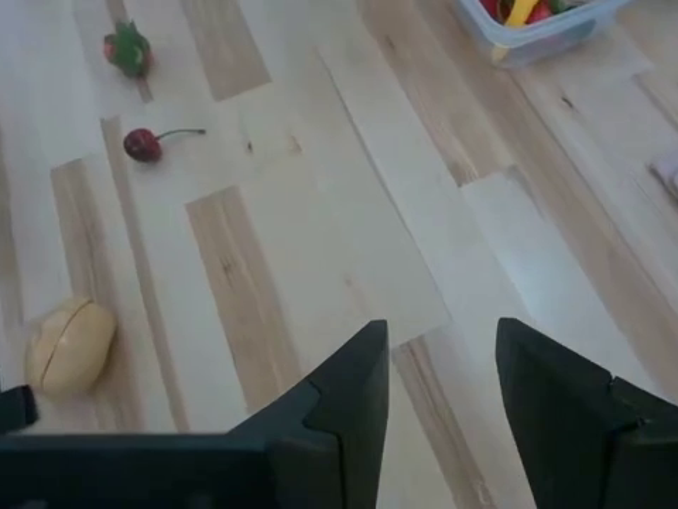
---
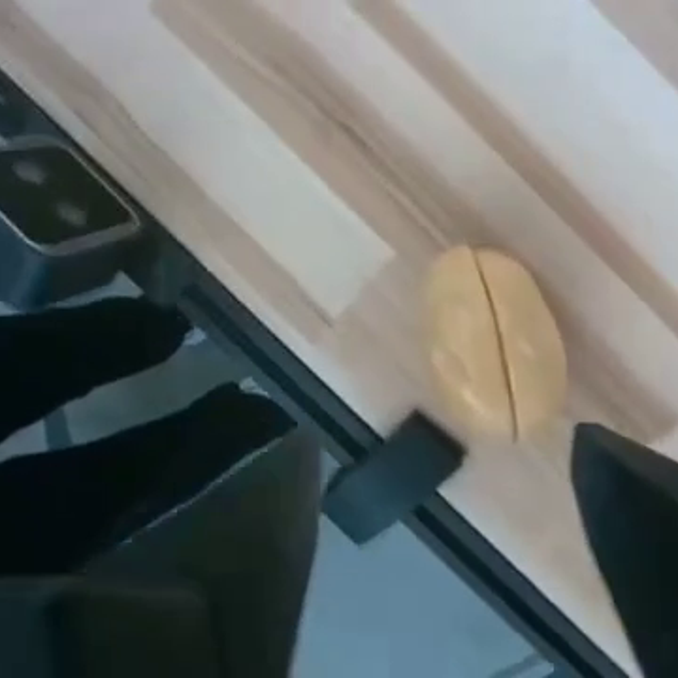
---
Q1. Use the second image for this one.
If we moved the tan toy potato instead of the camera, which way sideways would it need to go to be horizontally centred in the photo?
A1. left

